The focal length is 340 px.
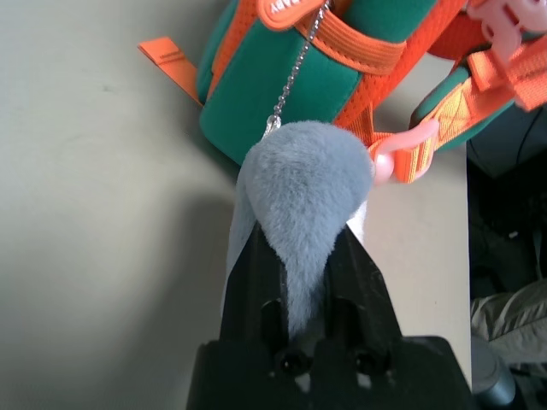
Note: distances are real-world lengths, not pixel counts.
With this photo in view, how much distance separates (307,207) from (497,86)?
0.482 ft

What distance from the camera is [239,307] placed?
3.13 inches

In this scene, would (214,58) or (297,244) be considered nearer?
(297,244)

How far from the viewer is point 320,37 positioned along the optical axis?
14.7 cm

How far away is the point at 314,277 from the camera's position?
9.0 cm

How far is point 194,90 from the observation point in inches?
8.84

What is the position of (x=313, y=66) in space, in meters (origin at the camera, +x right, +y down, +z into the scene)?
(0.018, -0.065, 0.155)

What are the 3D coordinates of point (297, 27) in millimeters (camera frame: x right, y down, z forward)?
(10, -78, 147)

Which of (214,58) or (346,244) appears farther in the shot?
(214,58)

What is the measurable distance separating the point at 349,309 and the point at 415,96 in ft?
1.390

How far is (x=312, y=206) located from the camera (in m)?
0.097

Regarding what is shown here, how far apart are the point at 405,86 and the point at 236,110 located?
0.328 m

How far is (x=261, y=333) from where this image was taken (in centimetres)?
7.2

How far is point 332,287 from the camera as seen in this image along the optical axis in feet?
0.268

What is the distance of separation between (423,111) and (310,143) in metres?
0.103

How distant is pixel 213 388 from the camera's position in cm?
5.7

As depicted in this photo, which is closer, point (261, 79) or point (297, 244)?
point (297, 244)
